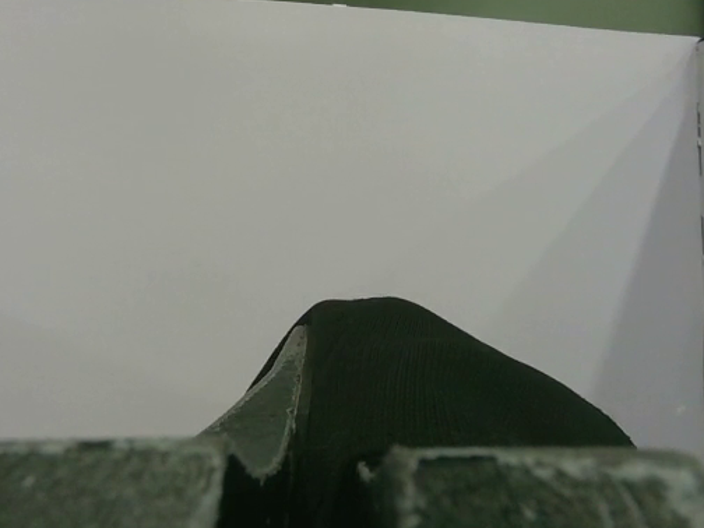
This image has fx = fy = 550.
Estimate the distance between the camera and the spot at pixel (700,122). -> It's roughly 30.0 in from the lens.
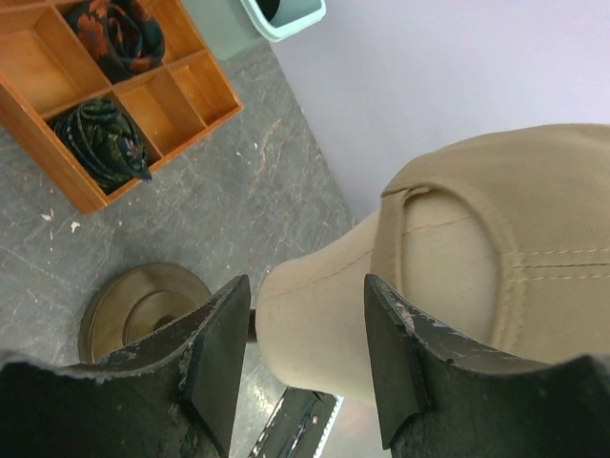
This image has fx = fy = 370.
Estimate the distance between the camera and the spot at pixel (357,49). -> It's roughly 26.9 in from the lens.
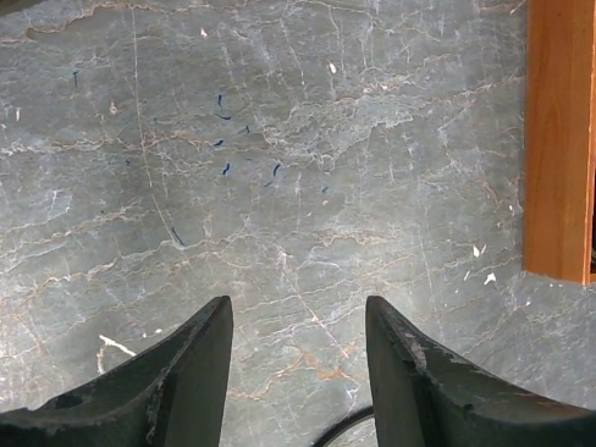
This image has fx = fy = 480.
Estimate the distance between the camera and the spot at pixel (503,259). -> It's roughly 13.3 in from the lens.
